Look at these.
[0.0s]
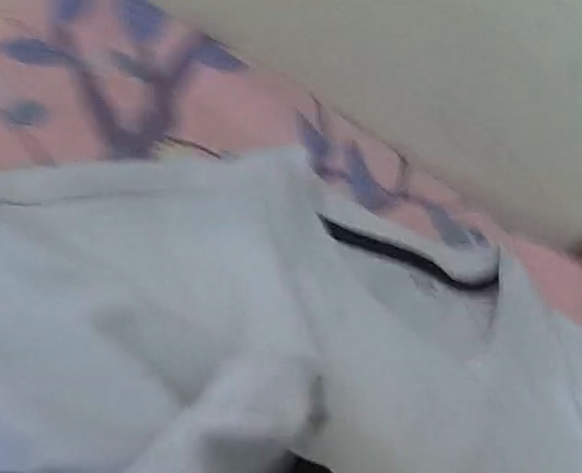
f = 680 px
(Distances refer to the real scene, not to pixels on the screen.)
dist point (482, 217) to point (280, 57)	0.180 m
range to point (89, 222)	0.219 m
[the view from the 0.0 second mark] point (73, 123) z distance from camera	0.282 m
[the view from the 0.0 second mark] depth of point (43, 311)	0.185 m
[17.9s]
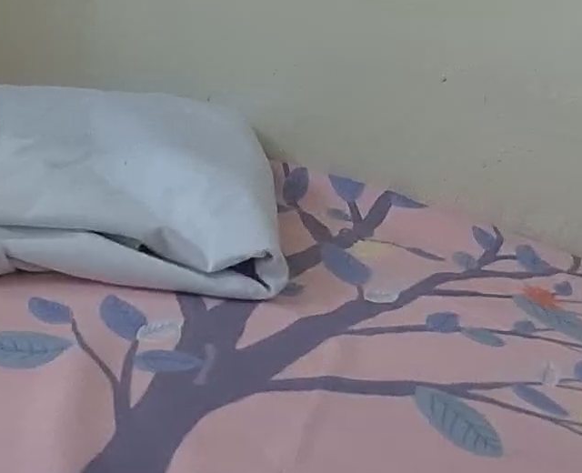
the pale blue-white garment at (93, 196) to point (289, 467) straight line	0.184 m
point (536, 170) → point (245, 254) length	0.259 m
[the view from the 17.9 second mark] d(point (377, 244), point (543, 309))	0.107 m
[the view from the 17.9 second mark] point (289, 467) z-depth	0.202 m
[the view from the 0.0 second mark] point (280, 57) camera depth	0.336 m
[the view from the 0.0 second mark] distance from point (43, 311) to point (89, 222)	0.043 m
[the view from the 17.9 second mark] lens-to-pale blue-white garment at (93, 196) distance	0.327 m
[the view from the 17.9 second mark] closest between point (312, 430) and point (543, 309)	point (312, 430)
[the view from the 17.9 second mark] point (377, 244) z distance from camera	0.409 m
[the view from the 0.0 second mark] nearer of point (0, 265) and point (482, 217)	point (0, 265)
